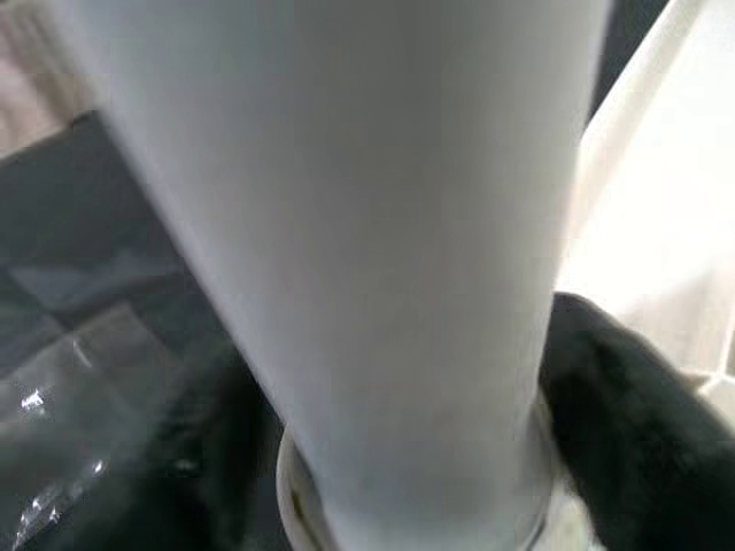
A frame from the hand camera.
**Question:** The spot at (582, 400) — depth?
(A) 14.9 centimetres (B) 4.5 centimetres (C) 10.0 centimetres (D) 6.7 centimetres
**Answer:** D

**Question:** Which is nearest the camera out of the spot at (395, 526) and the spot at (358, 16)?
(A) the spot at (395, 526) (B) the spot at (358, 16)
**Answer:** B

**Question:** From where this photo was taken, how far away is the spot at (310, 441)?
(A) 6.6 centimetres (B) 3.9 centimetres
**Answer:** A

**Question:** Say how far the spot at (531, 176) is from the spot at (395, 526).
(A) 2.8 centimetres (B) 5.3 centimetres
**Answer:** B

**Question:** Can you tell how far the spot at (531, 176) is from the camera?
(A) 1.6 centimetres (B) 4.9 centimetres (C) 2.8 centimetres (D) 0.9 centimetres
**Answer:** B

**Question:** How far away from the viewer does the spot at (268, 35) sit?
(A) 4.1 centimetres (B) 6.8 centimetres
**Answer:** A

